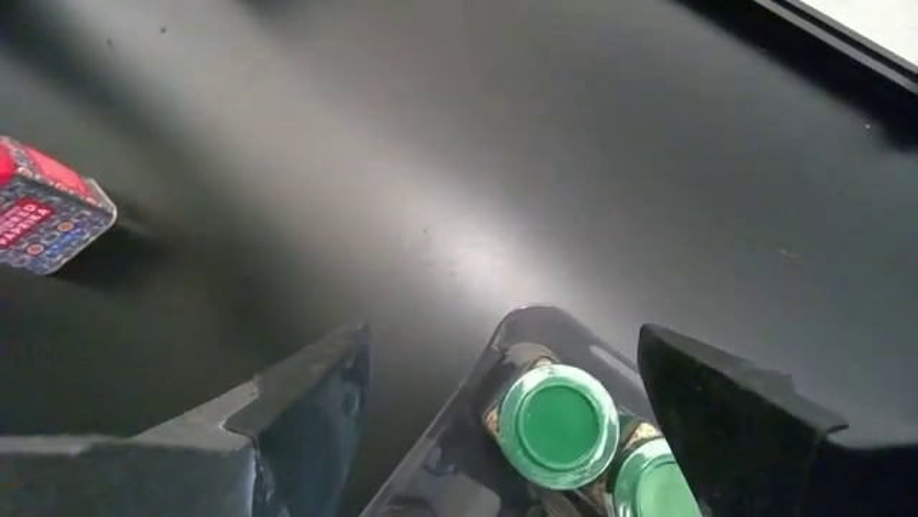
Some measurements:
Is the gripper going to be short of the green-lidded jars even after moving 3 in in the direction it points?
1: Yes 2: No

2

Move the jaws to point at the green-lidded jars: how far each way?
1: left by 0.9 in; up by 2.4 in 2: left by 0.9 in; down by 2.4 in 3: right by 0.9 in; down by 2.4 in 4: right by 0.9 in; up by 2.4 in

3

